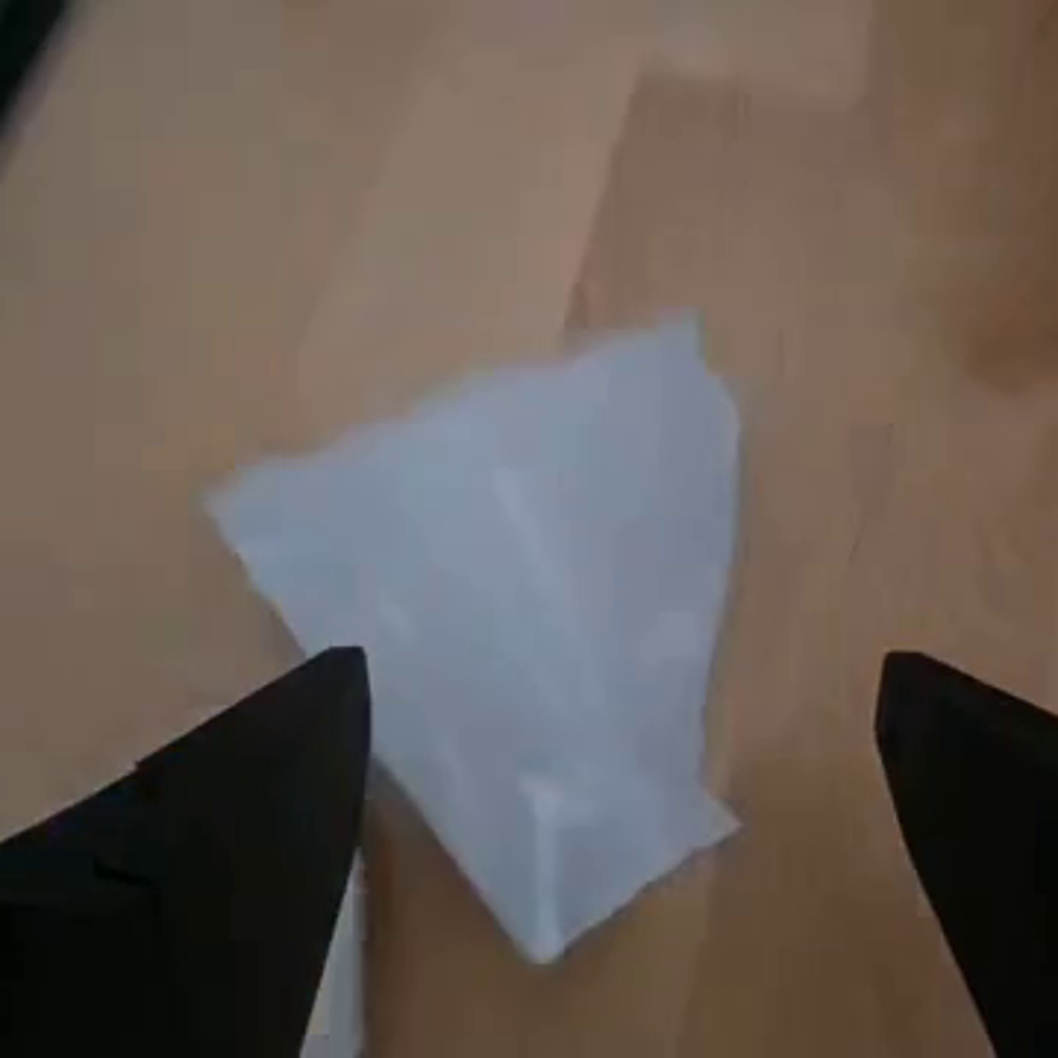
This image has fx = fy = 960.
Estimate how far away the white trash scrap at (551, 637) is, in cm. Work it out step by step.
True span ≈ 8.6 cm
Endpoints: (441, 388), (659, 880)
Span in pixels = sqrt((659 - 441)^2 + (880 - 388)^2) = 538 px
Distance from the camera = focal length * true span / span in pixels = 960 * 8.6 / 538 = 15.3 cm
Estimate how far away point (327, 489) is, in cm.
15.7
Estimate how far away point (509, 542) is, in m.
0.153
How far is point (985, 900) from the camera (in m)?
0.084
